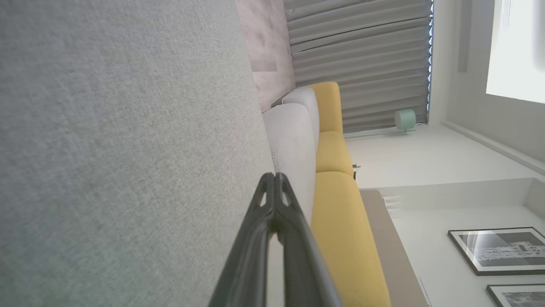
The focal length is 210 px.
Question: Would point (436, 96) be farther from the viewpoint than point (228, 100)?
Answer: yes

Question: Depth comparison between point (400, 81) and point (93, 88): which is farther?
Answer: point (400, 81)

Question: I want the one farther from the camera, point (67, 171) or point (469, 97).
Answer: point (469, 97)

Question: i need the depth for point (368, 170)
Answer: about 7.4 feet

